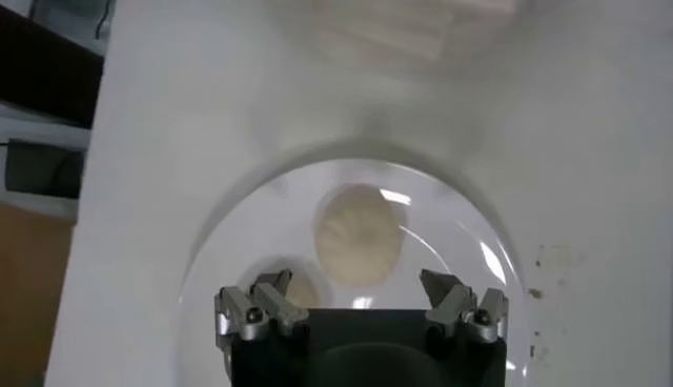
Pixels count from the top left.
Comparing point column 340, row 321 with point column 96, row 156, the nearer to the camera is point column 340, row 321.
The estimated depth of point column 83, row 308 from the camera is 11.8 inches.
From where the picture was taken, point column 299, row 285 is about 12.4 inches away.
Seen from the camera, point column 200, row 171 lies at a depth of 12.6 inches.
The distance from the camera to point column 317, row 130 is 13.2 inches.
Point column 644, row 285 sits 14.4 inches from the camera.
